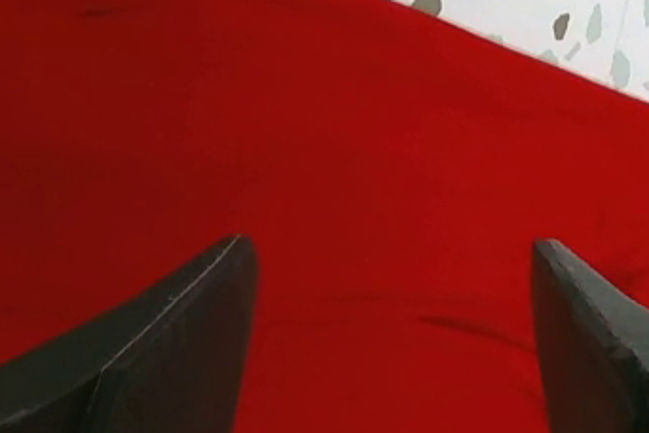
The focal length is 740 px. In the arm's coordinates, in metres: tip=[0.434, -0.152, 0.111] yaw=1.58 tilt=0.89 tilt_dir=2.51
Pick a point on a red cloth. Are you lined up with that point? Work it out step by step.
Red cloth: pixel (74, 84)
Where the gripper would land, going straight down: (210, 164)
Offset right in the image ≈ -0.037 m
Offset up in the image ≈ 0.026 m
Image right, in the arm's axes = (cos(yaw), sin(yaw)) = (cos(1.58), sin(1.58)) = (-0.009, 1.000)
Image up, in the arm's axes = (-sin(yaw), cos(yaw)) = (-1.000, -0.009)
Move = offset right × image right + offset up × image up = -0.037 × (-0.009, 1.000) + 0.026 × (-1.000, -0.009) = (-0.026, -0.037) m
Target = tip + move = (0.434, -0.152) + (-0.026, -0.037) = (0.408, -0.189) m
Distance to move = √((-0.026)² + (-0.037)²) = 0.045 m
Lined up (within 0.02 m)? 0.045 ≥ 0.02, so no
